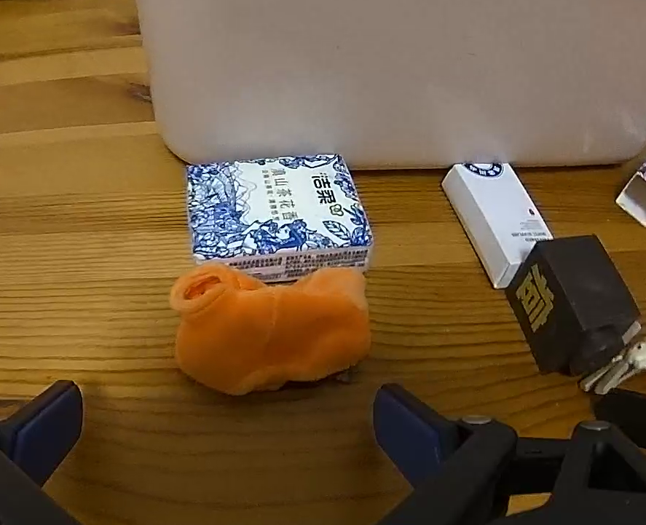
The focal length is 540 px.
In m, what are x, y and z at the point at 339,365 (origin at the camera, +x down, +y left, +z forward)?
(0.032, -0.005, 0.170)

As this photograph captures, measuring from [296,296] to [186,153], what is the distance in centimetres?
8.7

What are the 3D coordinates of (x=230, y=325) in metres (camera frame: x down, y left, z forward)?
(0.018, 0.027, 0.157)

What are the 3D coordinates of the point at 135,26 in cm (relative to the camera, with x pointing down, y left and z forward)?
(-15.3, 11.6, 31.1)

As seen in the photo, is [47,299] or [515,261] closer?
[47,299]

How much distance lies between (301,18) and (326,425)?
130mm

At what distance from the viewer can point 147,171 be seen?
0.743 ft

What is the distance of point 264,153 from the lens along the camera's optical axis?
21.3cm

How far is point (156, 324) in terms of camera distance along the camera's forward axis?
18.0cm

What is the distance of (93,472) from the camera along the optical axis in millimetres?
144

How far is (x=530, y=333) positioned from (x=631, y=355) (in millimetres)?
42

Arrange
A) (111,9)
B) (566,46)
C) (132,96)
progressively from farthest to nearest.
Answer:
(111,9) → (132,96) → (566,46)

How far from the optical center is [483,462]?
87 mm

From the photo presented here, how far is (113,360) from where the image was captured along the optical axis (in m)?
0.168

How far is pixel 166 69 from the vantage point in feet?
0.596

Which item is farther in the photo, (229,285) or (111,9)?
(111,9)

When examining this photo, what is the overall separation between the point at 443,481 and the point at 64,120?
244mm

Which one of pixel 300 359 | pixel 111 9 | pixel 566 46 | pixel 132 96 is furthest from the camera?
pixel 111 9

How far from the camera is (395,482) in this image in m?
0.158

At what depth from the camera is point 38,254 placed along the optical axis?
0.624 feet

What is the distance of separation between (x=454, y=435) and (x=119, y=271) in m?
0.136

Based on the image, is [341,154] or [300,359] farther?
[341,154]

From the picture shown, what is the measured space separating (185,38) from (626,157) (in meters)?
0.244
